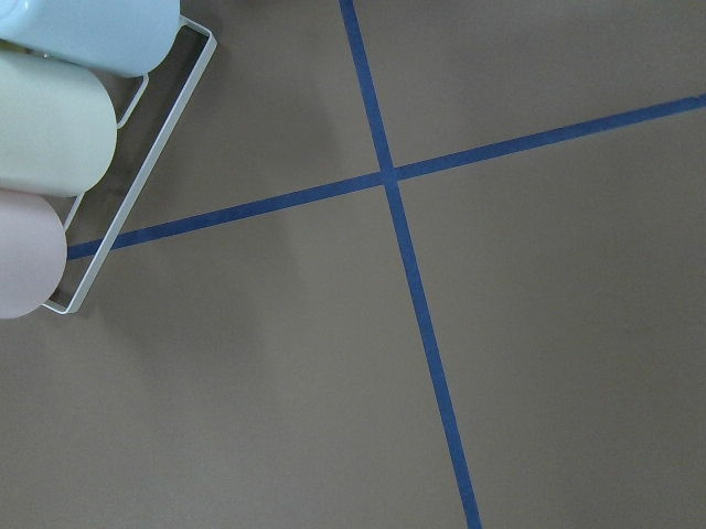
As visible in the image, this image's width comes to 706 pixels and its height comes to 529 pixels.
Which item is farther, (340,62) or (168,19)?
(340,62)

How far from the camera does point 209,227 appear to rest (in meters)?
0.39

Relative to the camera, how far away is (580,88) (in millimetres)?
389

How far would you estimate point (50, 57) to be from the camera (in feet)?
0.92

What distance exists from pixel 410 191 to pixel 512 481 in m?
0.23

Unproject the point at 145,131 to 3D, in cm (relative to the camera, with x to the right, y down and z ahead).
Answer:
(-15.8, -10.3, 38.9)

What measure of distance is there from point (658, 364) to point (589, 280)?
8.1 centimetres

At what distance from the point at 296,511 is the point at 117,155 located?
302 millimetres

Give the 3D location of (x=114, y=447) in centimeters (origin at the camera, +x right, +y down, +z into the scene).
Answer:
(-18.1, 13.7, 38.8)

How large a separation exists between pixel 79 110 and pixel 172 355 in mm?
188

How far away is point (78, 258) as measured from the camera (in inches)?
15.27

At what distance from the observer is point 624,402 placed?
0.39 m

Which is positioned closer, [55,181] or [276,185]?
[55,181]

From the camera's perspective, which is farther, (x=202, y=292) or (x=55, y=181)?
(x=202, y=292)

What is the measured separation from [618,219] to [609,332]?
0.09m

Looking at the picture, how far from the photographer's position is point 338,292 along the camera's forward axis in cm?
38.9

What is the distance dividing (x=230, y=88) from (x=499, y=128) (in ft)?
0.68

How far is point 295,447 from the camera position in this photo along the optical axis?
1.272ft

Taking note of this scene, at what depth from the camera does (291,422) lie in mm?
388

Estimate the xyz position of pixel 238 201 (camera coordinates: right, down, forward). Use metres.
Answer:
(-0.087, -0.051, 0.390)

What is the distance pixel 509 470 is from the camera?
0.39 m
